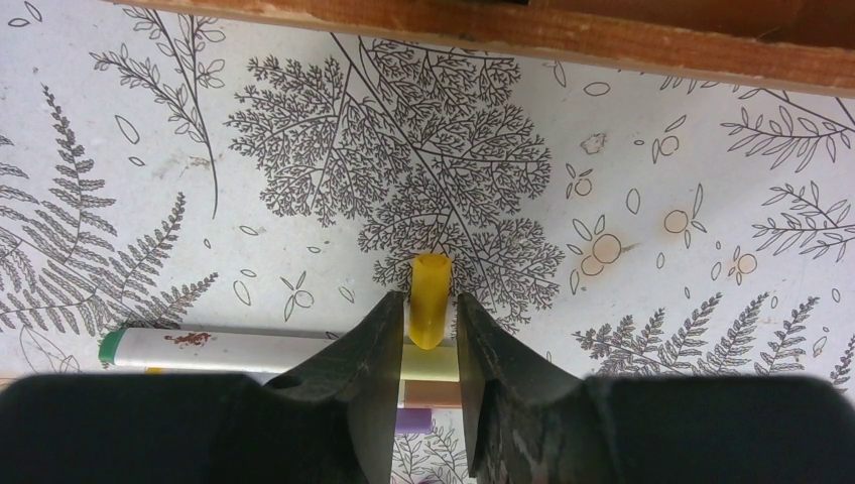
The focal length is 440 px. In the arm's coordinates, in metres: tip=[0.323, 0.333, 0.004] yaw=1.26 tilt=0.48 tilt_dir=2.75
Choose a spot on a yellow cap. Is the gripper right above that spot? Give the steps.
Yellow cap: pixel (432, 264)
Where the gripper would land: (428, 298)
Error right in the image: about 0.001 m
Error up in the image: about 0.013 m
Image right, in the arm's axes = (cos(yaw), sin(yaw)) = (cos(1.26), sin(1.26)) = (0.306, 0.952)
Image up, in the arm's axes = (-sin(yaw), cos(yaw)) = (-0.952, 0.306)
Move = error right * image right + error up * image up = 0.001 * (0.306, 0.952) + 0.013 * (-0.952, 0.306) = (-0.012, 0.005) m
New position = tip + move = (0.323, 0.333) + (-0.012, 0.005) = (0.311, 0.338) m
Length of the move = sqrt((-0.012)^2 + 0.005^2) = 0.013 m
Lined up (within 0.02 m)? 0.013 < 0.02, so yes
